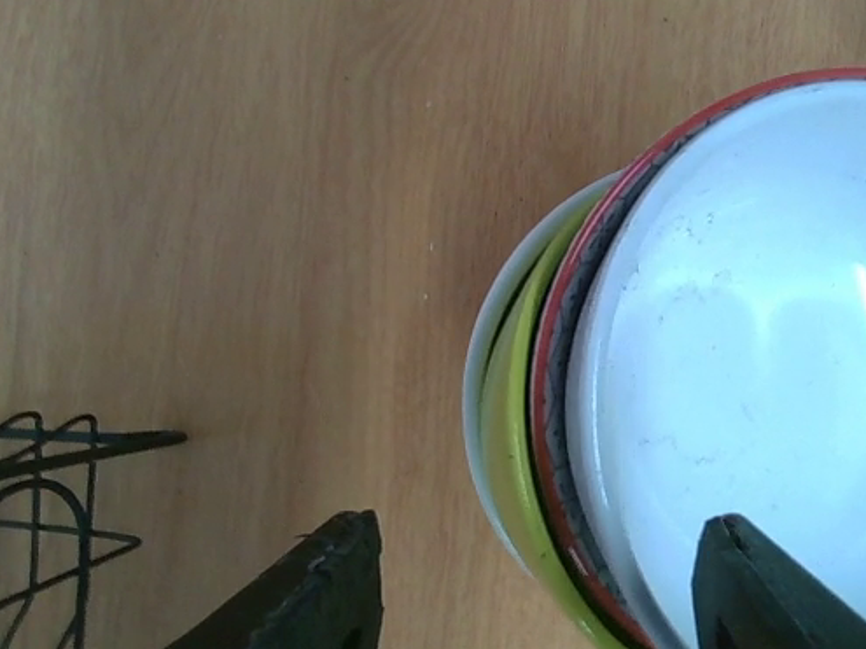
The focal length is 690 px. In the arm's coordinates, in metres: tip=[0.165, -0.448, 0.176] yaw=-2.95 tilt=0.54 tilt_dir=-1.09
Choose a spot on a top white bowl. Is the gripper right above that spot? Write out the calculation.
Top white bowl: at (819, 385)
Where the gripper would land: (555, 521)
Offset right in the picture ≈ 0.050 m
Offset up in the picture ≈ 0.022 m
Picture right, in the arm's axes = (cos(yaw), sin(yaw)) = (cos(-2.95), sin(-2.95)) = (-0.982, -0.190)
Picture up, in the arm's axes = (-sin(yaw), cos(yaw)) = (0.190, -0.982)
Move = offset right * picture right + offset up * picture up = 0.050 * (-0.982, -0.190) + 0.022 * (0.190, -0.982) = (-0.045, -0.031) m
Target = tip + move = (0.165, -0.448) + (-0.045, -0.031) = (0.120, -0.479) m
Distance to move = sqrt((-0.045)^2 + (-0.031)^2) = 0.055 m
Lined up (within 0.02 m)? 0.055 >= 0.02, so no
